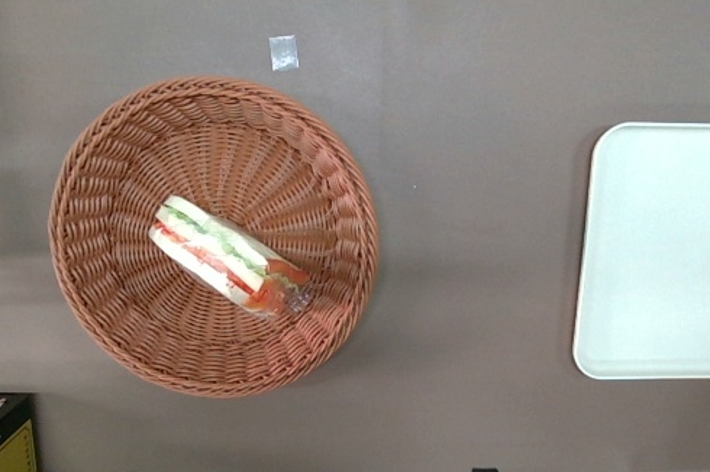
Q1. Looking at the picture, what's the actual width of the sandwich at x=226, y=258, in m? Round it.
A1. 0.05 m

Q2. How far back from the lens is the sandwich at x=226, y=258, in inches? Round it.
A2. 18 in

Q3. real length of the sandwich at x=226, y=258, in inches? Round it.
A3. 7 in

